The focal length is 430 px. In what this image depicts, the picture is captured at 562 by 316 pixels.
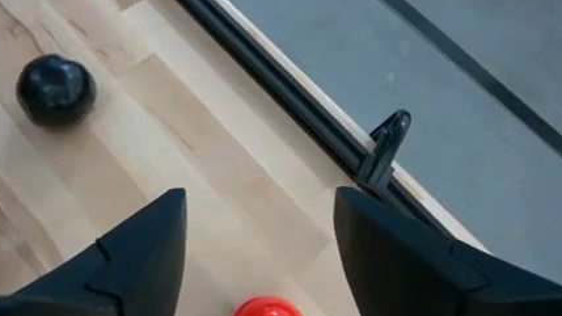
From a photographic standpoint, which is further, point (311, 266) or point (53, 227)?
point (311, 266)

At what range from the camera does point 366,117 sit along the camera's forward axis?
1450 mm

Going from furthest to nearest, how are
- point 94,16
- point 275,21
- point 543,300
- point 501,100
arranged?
point 501,100
point 275,21
point 94,16
point 543,300

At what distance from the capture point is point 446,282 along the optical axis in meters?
0.07

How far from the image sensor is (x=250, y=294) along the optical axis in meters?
0.32

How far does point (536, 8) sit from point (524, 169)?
2.465ft

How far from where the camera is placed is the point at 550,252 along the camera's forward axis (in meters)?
1.45

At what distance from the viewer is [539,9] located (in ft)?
6.04

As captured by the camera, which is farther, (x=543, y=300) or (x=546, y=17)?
(x=546, y=17)

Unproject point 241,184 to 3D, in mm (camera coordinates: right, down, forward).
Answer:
(-33, 21, 350)

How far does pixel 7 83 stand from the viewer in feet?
1.08

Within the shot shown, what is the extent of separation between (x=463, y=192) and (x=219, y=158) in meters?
1.26

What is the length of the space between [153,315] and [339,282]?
0.28m

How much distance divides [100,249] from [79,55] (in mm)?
337

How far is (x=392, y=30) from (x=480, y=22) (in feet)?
1.27

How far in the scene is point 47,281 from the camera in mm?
60

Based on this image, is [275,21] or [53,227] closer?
[53,227]

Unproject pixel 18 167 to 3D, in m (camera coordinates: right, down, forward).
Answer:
(-0.204, 0.008, 0.310)

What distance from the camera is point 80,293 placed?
0.187ft

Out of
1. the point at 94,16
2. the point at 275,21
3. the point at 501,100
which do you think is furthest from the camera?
the point at 501,100

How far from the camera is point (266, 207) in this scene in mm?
349

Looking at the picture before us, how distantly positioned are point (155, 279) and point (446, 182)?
1.47 m

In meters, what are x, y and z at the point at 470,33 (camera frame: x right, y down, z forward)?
(0.721, -0.479, 1.707)
